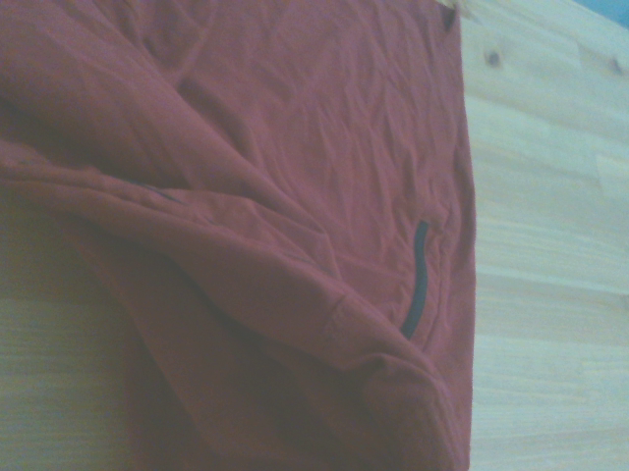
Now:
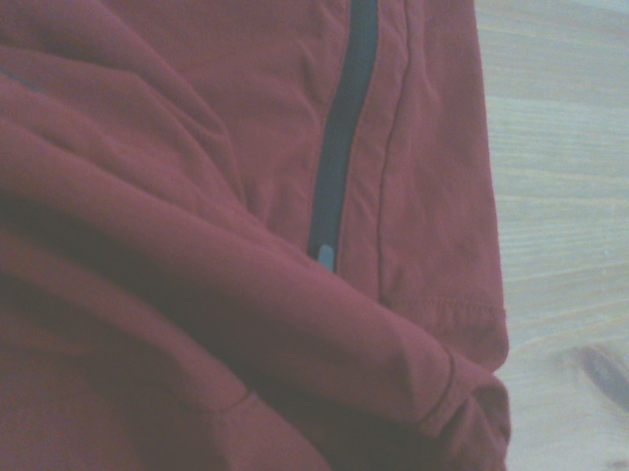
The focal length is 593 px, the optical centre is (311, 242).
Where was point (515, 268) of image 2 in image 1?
[518, 441]
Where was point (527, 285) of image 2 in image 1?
[524, 451]
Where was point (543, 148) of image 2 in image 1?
[536, 374]
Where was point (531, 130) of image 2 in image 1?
[530, 363]
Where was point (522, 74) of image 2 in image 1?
[527, 331]
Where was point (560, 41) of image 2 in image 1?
[548, 312]
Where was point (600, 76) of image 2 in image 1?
[570, 332]
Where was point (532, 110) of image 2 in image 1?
[531, 352]
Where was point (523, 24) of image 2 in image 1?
[528, 303]
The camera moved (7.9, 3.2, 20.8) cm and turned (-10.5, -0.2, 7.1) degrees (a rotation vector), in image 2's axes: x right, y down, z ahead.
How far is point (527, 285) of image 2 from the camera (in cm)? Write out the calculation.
In image 1: (524, 451)
Lens distortion: small
Without the rotation = (524, 451) rotated by (10.5, 0.2, -7.1) degrees = (534, 309)
Parallax in y = 309 − 285 = 24 px
Pixels from centre = 309 − 242 = 67 px
Depth = (focal length × move down − pixels from centre × move ahead) ÷ parallax = (593 × 3.2 − 67 × 20.8) ÷ 24 = (1897.6 − 1393.6) ÷ 24 = 504 ÷ 24 = 21.0 cm
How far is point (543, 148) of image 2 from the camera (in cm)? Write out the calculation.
In image 1: (536, 374)
Lens distortion: small
Without the rotation = (536, 374) rotated by (10.5, 0.2, -7.1) degrees = (542, 235)
Parallax in y = 235 − 148 = 87 px
Pixels from centre = 235 − 242 = -7 px
Depth = (focal length × move down − pixels from centre × move ahead) ÷ parallax = (593 × 3.2 − (-7) × 20.8) ÷ 87 = (1897.6 − (-145.6)) ÷ 87 = 2043.2 ÷ 87 = 23.5 cm
